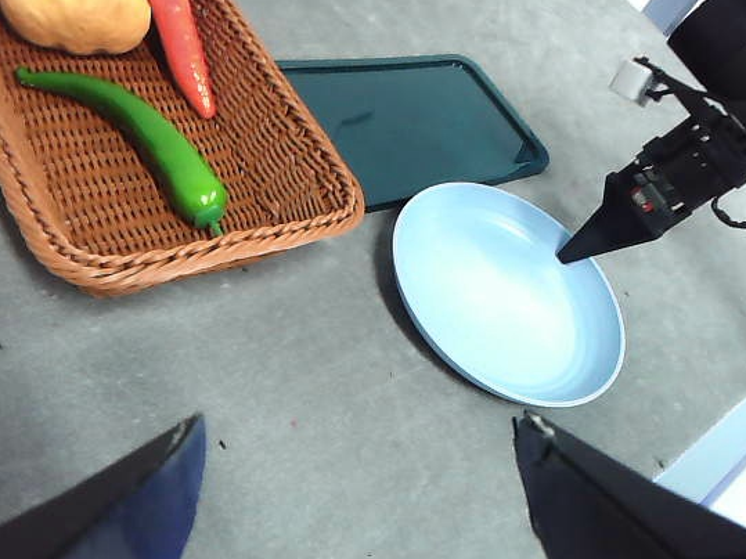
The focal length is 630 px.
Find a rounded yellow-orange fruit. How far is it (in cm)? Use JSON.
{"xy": [75, 6], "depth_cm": 39.7}
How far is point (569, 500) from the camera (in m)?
0.106
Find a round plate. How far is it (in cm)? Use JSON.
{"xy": [508, 292], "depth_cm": 49.5}
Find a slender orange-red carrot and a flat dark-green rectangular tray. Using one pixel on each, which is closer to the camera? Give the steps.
Slender orange-red carrot: at (176, 40), depth ≈ 43.9 cm
Flat dark-green rectangular tray: at (415, 121), depth ≈ 57.2 cm
Comparison: 43.9 < 57.2
Answer: slender orange-red carrot
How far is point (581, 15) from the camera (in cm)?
86.9
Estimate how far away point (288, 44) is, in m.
0.564
